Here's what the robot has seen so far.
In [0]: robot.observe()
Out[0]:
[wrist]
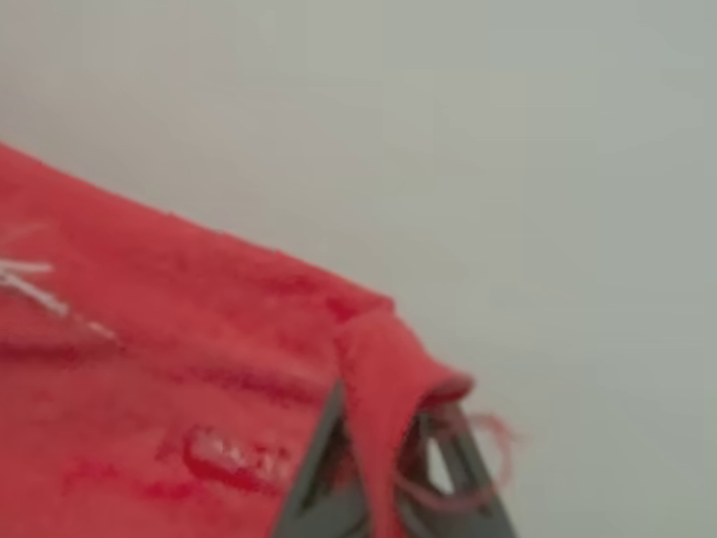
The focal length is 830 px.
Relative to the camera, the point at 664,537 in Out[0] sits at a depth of 28 cm.
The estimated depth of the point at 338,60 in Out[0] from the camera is 25 cm.
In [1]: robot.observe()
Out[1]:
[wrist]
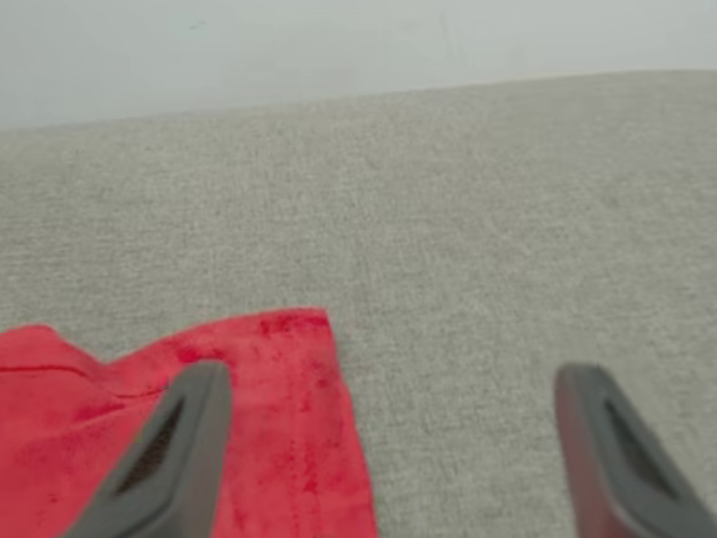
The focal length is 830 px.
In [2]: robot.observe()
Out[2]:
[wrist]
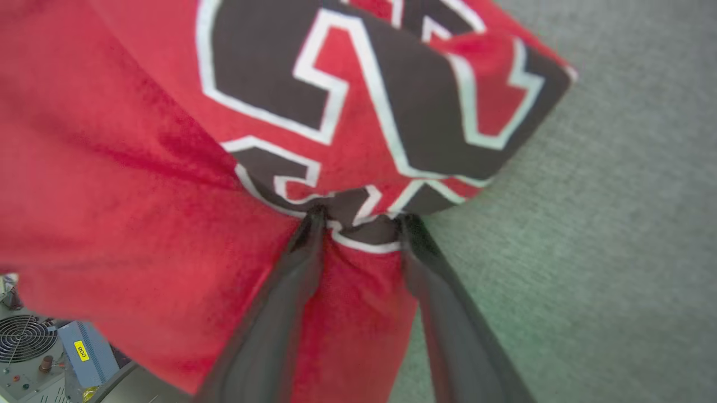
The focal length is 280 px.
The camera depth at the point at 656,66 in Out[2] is 7 cm.
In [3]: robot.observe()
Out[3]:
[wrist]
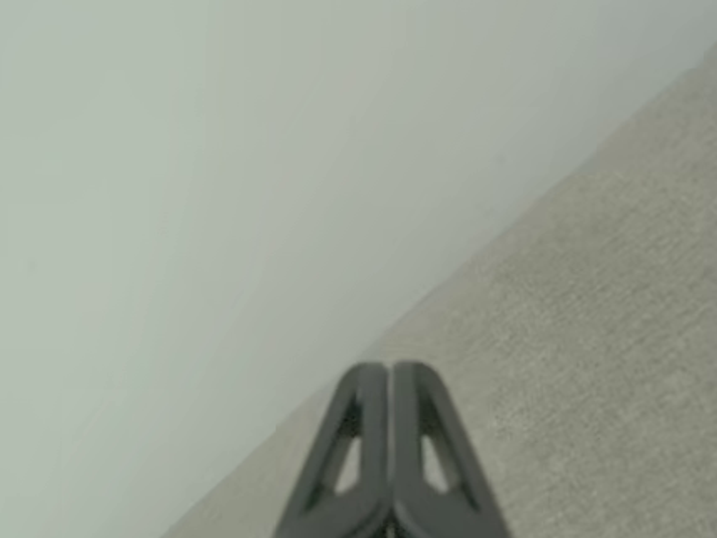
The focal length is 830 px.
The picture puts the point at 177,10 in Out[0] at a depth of 25 cm.
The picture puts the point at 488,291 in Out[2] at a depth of 9 cm.
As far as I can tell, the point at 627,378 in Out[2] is 9 cm from the camera.
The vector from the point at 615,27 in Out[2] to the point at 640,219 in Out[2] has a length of 5 cm.
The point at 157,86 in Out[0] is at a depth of 26 cm.
